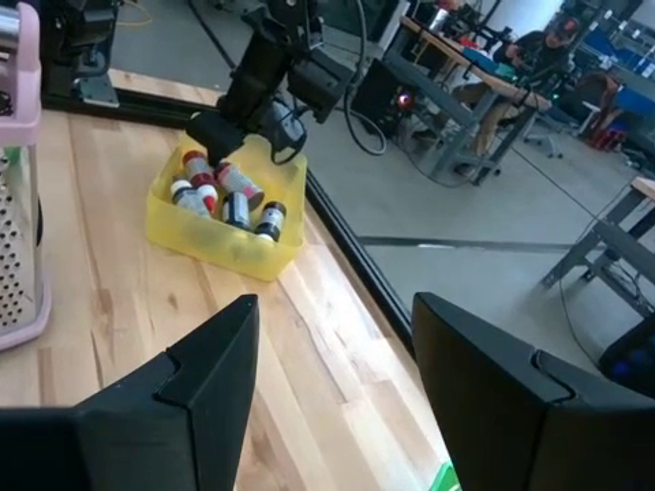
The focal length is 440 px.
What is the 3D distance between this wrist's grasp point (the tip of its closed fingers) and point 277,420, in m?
0.344

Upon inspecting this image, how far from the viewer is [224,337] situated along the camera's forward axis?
7.9 centimetres

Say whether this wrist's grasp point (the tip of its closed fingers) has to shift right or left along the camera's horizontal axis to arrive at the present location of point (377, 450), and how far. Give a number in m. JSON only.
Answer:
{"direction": "right", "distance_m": 0.044}

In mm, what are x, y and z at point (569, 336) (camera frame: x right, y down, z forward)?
(1374, 516, 2602)

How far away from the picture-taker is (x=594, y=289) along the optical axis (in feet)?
10.399

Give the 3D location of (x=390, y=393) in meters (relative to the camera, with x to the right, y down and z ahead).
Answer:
(0.071, 0.167, 0.508)

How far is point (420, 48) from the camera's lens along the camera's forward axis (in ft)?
12.242

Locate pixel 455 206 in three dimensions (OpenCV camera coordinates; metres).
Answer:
(0.931, -0.287, 3.324)

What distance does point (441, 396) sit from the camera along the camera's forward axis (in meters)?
0.092

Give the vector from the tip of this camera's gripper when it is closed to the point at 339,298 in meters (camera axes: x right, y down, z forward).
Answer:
(0.010, 0.052, 0.483)

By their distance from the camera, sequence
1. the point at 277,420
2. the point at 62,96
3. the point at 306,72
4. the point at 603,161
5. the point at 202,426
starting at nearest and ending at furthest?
the point at 202,426, the point at 277,420, the point at 306,72, the point at 62,96, the point at 603,161

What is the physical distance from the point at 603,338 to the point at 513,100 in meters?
1.738

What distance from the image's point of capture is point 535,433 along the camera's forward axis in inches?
2.47

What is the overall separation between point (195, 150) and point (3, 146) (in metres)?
0.376

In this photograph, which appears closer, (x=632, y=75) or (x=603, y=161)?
(x=632, y=75)

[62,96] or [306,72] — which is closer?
[306,72]

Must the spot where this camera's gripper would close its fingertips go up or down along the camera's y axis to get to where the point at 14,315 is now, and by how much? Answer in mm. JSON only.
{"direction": "down", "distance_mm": 38}

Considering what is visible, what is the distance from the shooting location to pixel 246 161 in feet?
2.167

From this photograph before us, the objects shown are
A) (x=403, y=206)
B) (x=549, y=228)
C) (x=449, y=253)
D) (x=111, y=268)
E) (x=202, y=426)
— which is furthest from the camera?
(x=549, y=228)

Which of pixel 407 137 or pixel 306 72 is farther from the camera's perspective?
pixel 407 137

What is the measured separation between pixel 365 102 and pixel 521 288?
6.472 feet

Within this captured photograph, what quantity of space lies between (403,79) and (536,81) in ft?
3.214

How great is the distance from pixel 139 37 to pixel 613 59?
16.133ft

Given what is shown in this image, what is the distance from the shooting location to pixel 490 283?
8.772 ft

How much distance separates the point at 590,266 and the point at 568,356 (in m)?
0.790

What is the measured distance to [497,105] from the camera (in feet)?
11.225

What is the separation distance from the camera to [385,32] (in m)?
5.173
